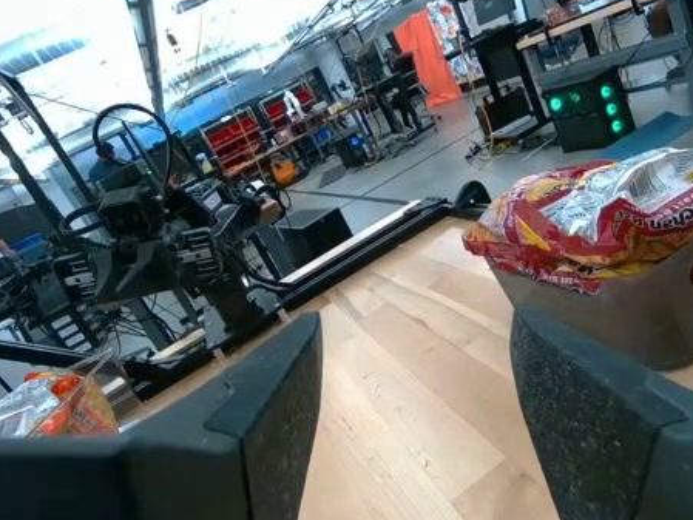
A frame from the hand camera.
Input: The surface at column 522, row 196 is how far from the camera?
Output: The camera is 394 mm from the surface at column 522, row 196.
Input: I need to know which is nearer the camera, the surface at column 159, row 321 or the surface at column 485, row 344.
Output: The surface at column 485, row 344, it seems.
Input: Estimate the camera's range to the surface at column 361, row 480.
Output: Maybe 375 mm.
Input: Say whether the surface at column 88, row 79 sits closer to the lens than the surface at column 638, row 357 does.
Output: No.
Input: Can you tell how far the surface at column 202, row 409 is from the camera?
Output: I'd estimate 66 mm.
